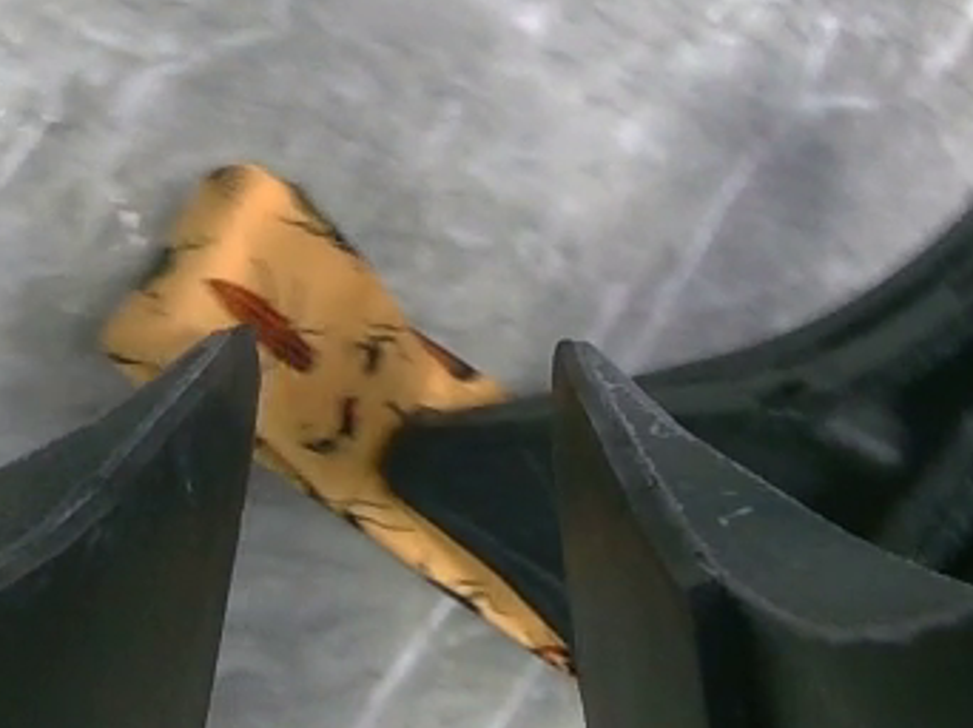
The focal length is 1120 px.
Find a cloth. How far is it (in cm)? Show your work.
Location: (251, 257)
Endpoints: (328, 508), (440, 344)
Size in the image = √((440 - 328)² + (508 - 344)²) = 199 px
Real size ≈ 3.8 cm
Distance from the camera = focal length × real size / size in the image = 1120 × 3.8 / 199 = 21.4 cm
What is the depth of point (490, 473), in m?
0.203
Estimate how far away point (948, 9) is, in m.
0.308
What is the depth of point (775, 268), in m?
0.278
